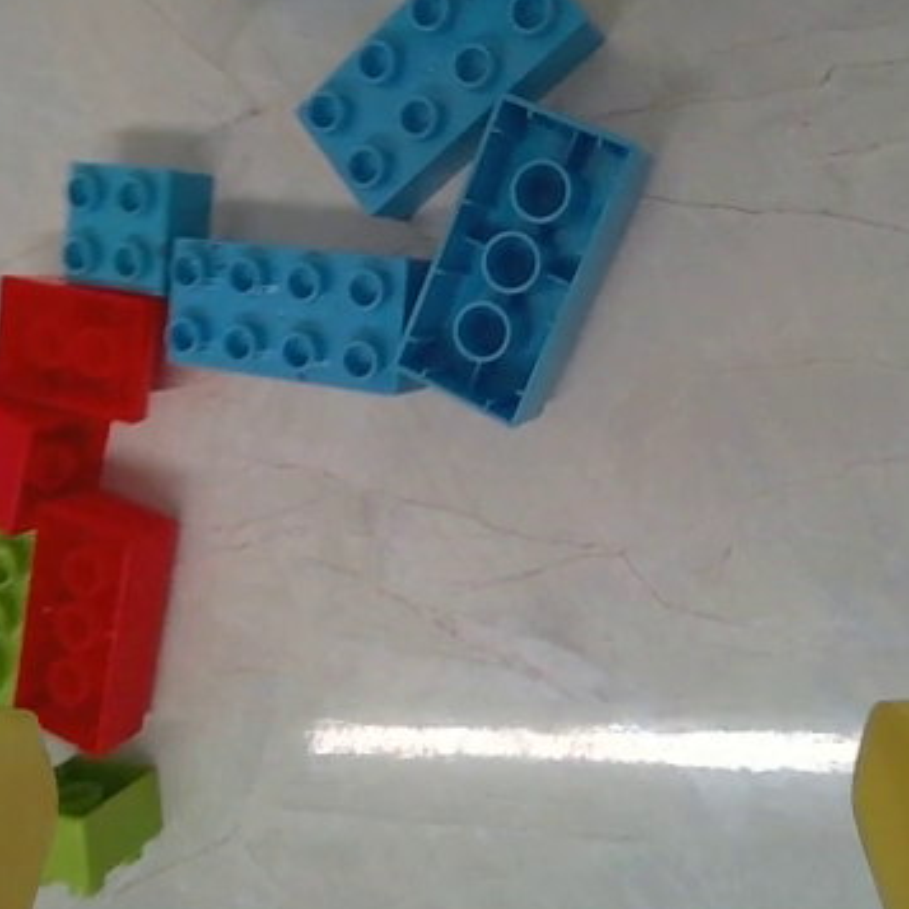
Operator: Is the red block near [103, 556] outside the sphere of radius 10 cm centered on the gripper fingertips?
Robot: yep
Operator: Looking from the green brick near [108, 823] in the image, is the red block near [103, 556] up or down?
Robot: up
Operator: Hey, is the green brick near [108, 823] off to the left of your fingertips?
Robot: yep
